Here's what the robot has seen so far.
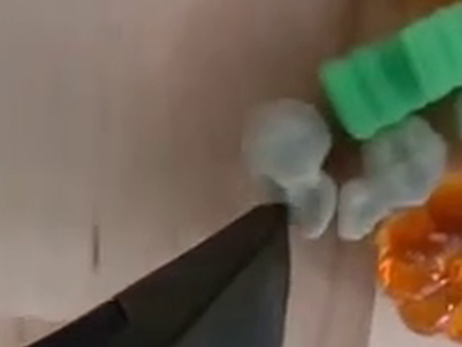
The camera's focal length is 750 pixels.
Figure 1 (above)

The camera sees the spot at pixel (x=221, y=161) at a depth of 12 cm.
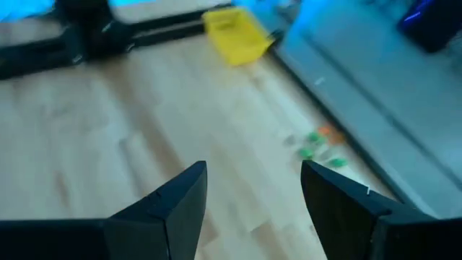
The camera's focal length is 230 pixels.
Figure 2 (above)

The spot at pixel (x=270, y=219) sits 39 cm from the camera.
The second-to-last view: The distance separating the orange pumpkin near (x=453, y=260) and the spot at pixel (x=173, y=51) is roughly 5 cm.
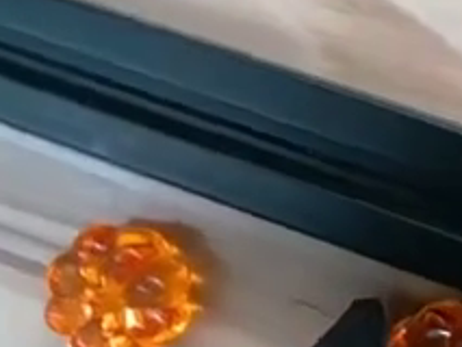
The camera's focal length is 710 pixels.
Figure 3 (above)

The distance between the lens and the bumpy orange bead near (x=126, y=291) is 11 cm.
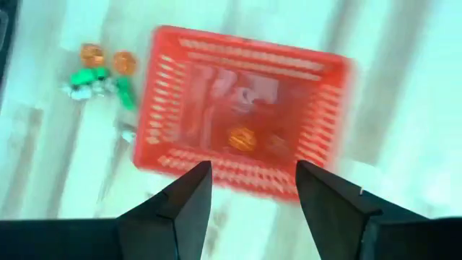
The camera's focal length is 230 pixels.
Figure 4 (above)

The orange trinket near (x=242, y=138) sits 23 cm from the camera.
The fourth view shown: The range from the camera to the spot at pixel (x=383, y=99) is 22 cm.
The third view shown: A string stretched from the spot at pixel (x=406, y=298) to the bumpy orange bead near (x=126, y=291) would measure 4 cm.
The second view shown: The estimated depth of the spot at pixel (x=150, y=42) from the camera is 56 cm.
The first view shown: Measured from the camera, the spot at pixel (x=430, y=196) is 11 cm away.
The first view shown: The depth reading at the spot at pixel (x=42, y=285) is 13 cm.
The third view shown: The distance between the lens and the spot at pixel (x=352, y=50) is 10 cm.
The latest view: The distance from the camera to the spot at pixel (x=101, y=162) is 25 cm.
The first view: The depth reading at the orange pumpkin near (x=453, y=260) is 11 cm.
